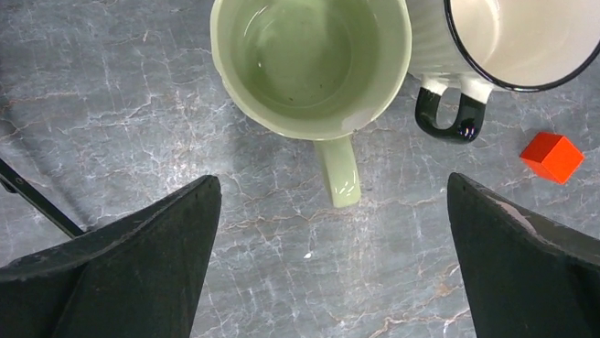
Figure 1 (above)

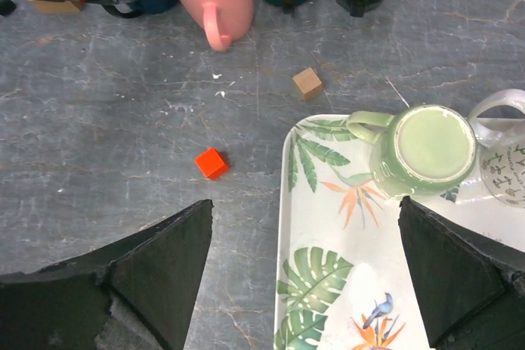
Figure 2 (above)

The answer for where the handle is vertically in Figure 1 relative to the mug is down.
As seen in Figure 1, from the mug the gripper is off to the right.
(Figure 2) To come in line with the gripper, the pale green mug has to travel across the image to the left.
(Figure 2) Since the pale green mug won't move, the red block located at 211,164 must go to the right in the image to meet it.
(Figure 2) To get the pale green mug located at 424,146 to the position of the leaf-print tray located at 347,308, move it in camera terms 6 cm left, 17 cm down and 6 cm forward.
